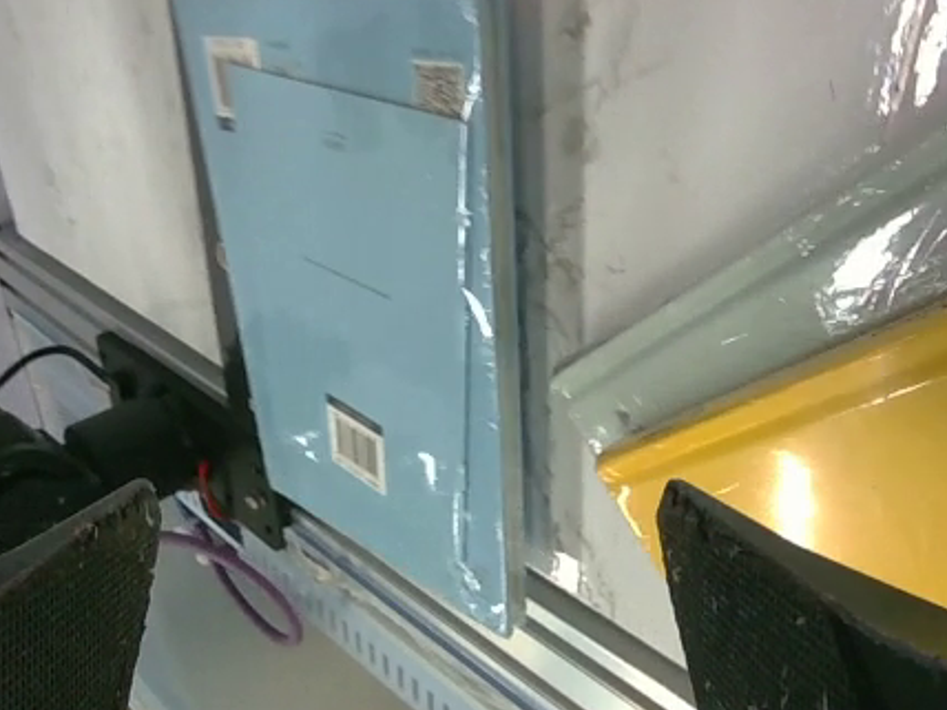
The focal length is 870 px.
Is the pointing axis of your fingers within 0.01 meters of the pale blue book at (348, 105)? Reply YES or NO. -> NO
